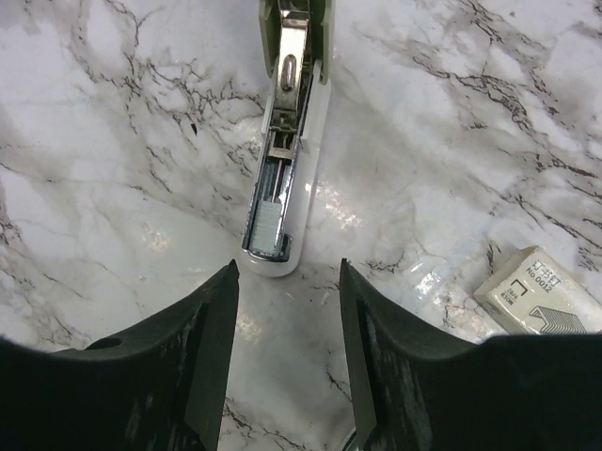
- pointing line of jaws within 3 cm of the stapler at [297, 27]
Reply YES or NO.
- NO.
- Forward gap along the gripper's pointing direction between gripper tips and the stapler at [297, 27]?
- About 76 mm along the axis.
